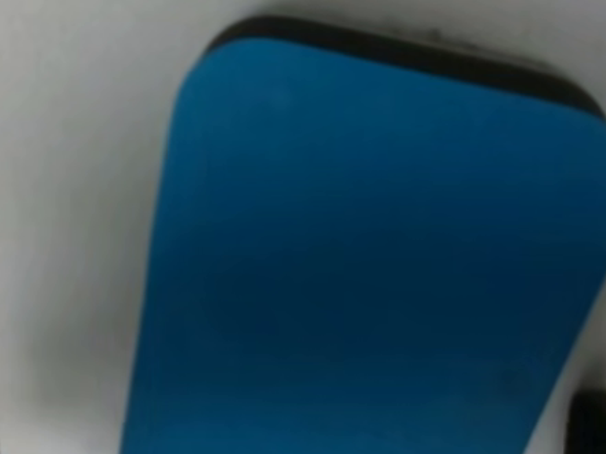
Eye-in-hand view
- Which is the closer of the two, point <515, 18> or point <18, 453>?
- Depth-wise, of point <515, 18> and point <18, 453>, the nearer is point <515, 18>.
- distance from camera to point <551, 354>?
- The scene depth at point <551, 354> is 0.111m.
- Find the depth of point <316, 139>.
- Point <316, 139> is at a depth of 0.100m.
- Say the depth of point <254, 402>.
- Looking through the camera, point <254, 402> is about 0.116m away.
- How far away from the viewer does point <388, 320> sit?
- The depth of point <388, 320> is 0.110m.
- So how far away from us is point <543, 365> in this picture?
- The scene depth at point <543, 365> is 0.111m.
